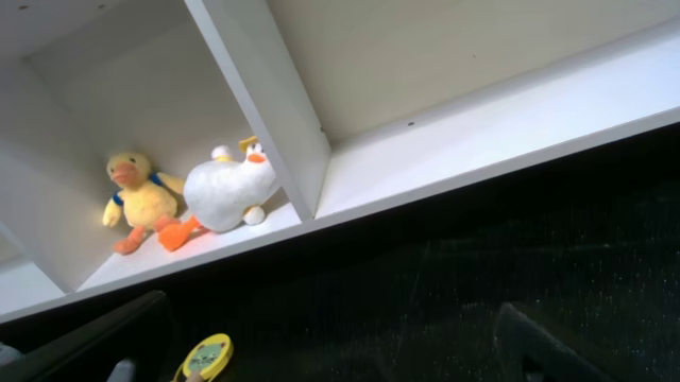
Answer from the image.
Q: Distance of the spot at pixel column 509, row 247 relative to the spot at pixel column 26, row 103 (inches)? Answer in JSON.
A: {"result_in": 22.4}
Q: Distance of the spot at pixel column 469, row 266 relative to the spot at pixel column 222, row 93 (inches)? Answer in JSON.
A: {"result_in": 13.9}
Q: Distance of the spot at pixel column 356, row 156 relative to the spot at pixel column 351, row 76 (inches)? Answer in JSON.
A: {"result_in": 4.4}
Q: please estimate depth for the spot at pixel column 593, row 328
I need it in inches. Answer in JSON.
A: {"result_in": 9.3}
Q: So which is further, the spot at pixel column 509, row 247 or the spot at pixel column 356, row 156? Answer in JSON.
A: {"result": "spot at pixel column 356, row 156"}
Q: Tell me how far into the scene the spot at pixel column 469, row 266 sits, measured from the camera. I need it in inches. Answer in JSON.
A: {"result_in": 12.9}
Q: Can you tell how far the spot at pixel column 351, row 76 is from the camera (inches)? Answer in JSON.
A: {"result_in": 17.8}
